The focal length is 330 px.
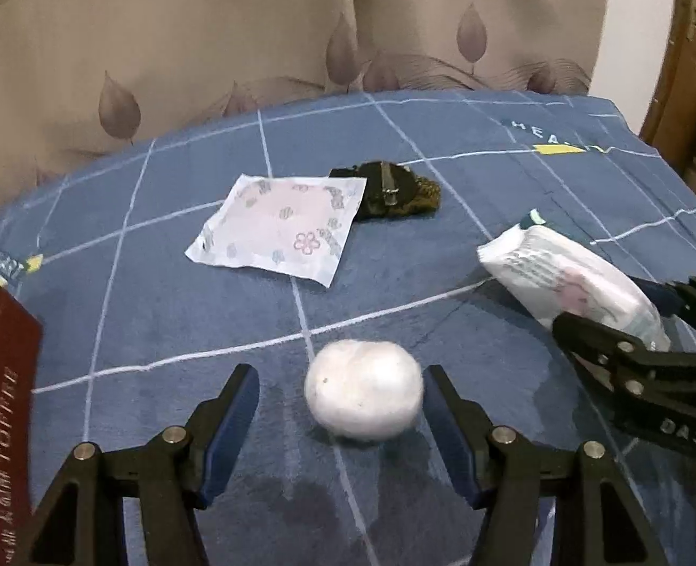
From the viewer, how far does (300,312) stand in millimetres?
163

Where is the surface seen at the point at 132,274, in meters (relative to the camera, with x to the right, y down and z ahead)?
(-0.140, -0.005, 0.180)

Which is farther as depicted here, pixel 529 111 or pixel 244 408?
pixel 529 111

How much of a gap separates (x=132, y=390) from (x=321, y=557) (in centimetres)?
11.7

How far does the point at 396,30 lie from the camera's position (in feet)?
0.95

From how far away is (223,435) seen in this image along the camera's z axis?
7.5 centimetres

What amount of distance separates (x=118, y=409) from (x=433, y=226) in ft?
0.68

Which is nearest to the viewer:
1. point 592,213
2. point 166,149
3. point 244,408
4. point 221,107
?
point 244,408

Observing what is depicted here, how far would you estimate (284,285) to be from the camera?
17.4 centimetres

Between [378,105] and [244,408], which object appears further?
[378,105]

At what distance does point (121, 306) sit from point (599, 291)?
0.837 feet

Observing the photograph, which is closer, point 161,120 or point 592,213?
point 592,213

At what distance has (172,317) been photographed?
6.29 inches

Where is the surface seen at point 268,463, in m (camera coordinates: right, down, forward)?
(-0.032, 0.073, 0.116)

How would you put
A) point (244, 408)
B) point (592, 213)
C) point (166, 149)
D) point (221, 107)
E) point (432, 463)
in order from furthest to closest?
point (221, 107)
point (166, 149)
point (592, 213)
point (432, 463)
point (244, 408)

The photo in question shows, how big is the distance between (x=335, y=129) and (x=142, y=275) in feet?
0.69

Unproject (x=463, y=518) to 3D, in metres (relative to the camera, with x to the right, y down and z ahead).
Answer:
(0.046, 0.093, 0.100)

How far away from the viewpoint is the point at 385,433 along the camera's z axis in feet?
0.34

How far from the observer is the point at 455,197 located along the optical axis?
0.22 m

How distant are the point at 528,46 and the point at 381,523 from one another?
0.55m

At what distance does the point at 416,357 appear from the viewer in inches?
5.78

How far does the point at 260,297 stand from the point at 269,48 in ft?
0.92

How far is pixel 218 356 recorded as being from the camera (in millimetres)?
147
